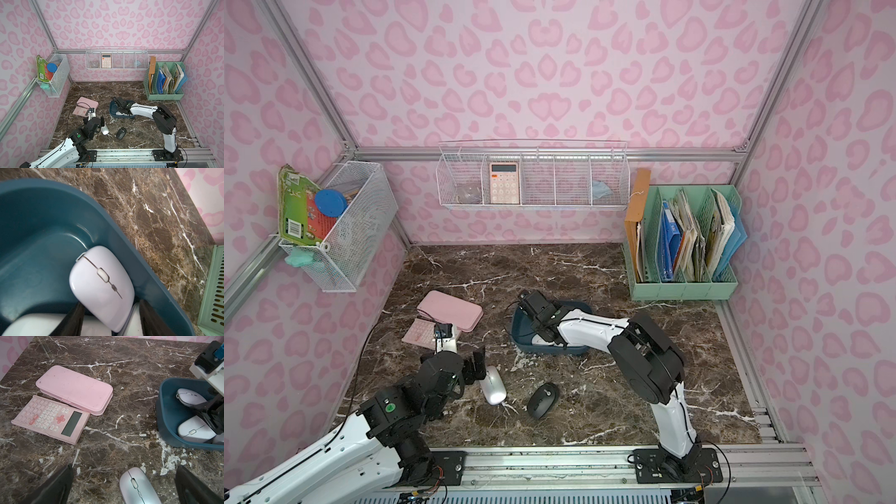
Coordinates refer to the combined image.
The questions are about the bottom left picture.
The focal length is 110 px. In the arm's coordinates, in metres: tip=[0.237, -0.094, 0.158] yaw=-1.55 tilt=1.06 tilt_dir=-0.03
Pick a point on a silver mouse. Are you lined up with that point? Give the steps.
Silver mouse: pixel (137, 488)
Where the gripper would land, going straight down: (117, 478)
Error right in the picture ≈ 0.036 m
Error up in the picture ≈ -0.015 m
Picture right, in the arm's axes = (cos(yaw), sin(yaw)) = (cos(-1.55), sin(-1.55)) = (0.021, -1.000)
Picture up, in the arm's axes = (-sin(yaw), cos(yaw)) = (1.000, 0.021)
Move = error right · picture right + error up · picture up = 0.036 · (0.021, -1.000) + (-0.015) · (1.000, 0.021) = (-0.014, -0.036) m
Target = tip + move = (0.237, -0.094) + (-0.014, -0.036) = (0.223, -0.130) m
Length of the move = √((-0.014)² + (-0.036)²) = 0.039 m
Lined up (within 0.02 m)? 0.039 ≥ 0.02, so no
